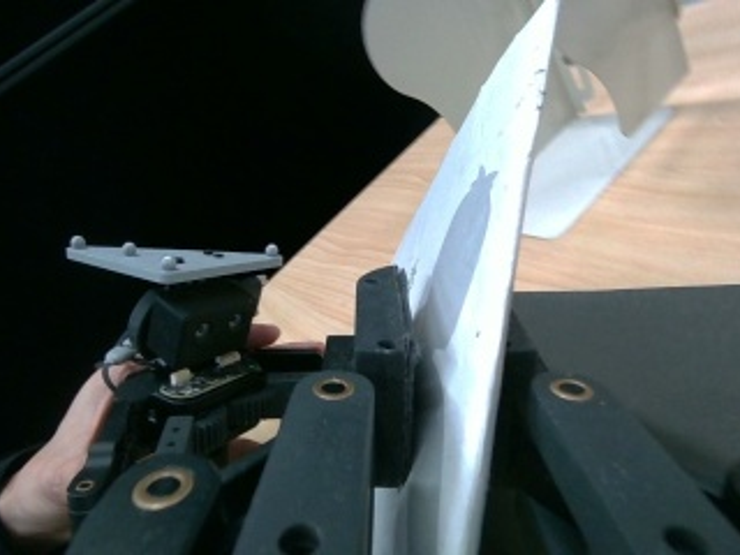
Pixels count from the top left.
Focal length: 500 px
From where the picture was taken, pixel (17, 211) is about 33.4 inches away.
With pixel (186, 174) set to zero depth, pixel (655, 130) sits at -23.1 inches.
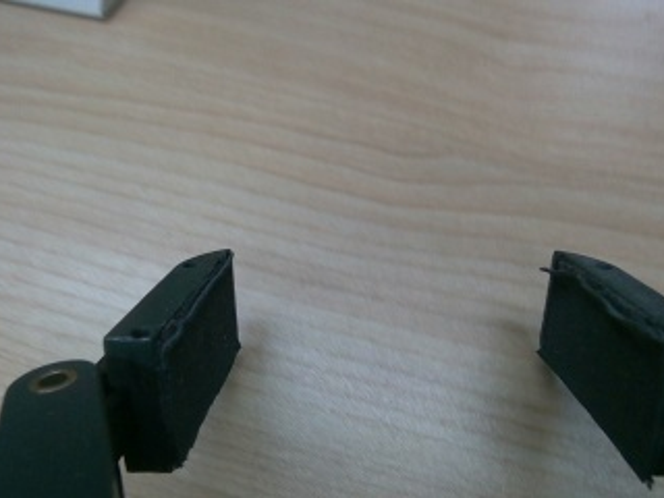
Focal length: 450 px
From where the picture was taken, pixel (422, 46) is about 6.2 inches away.
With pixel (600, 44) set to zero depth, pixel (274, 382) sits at -1.9 inches.
